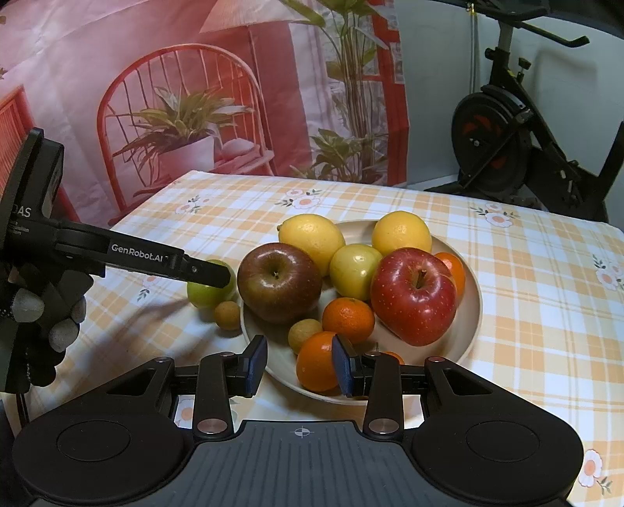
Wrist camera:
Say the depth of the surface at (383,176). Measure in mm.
about 928 mm

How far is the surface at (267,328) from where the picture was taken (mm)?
about 226 mm

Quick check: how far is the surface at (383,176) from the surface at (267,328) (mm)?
about 855 mm

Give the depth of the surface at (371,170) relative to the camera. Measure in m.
about 0.888 m

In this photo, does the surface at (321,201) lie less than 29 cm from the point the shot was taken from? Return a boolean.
false

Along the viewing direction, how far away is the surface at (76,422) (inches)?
about 1.8 in

